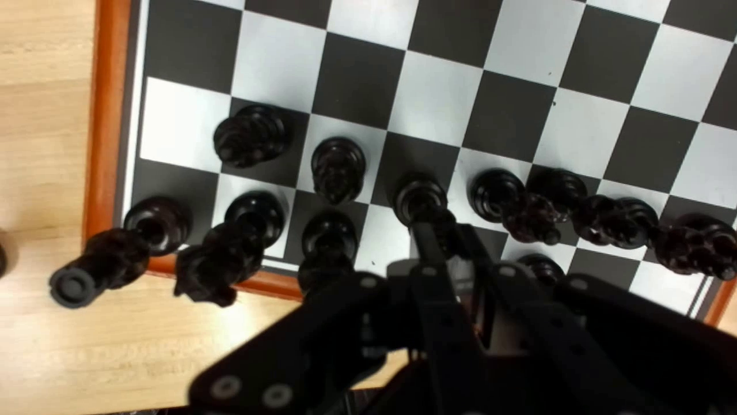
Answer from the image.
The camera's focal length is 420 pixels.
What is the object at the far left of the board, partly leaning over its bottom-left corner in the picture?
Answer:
It is a black chess piece that looks like a rook.
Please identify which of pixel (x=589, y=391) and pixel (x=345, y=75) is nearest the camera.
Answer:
pixel (x=589, y=391)
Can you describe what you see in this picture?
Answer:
A dark gripper reaches in from the bottom over black chess pieces standing along one side of a black and white chessboard with a reddish-brown edge, on a light wooden surface.
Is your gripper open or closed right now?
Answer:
Your gripper looks closed or nearly closed, with its dark fingers close together.
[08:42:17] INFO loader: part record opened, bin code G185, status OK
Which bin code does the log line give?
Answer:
The bin code is G185.
